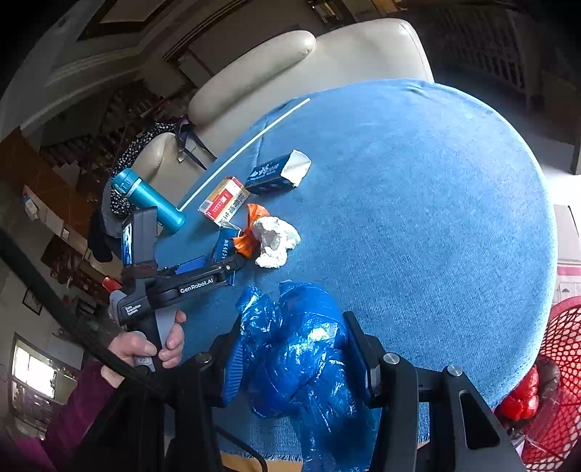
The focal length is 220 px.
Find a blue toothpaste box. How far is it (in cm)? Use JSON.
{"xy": [285, 171], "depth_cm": 29.7}
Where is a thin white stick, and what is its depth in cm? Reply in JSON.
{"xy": [305, 100], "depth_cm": 57.6}
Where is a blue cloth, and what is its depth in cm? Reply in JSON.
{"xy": [420, 210], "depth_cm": 18.8}
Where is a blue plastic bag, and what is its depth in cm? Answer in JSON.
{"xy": [295, 340], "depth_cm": 8.5}
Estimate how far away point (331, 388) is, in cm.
7.6
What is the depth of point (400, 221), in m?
0.196
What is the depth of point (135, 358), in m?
0.170
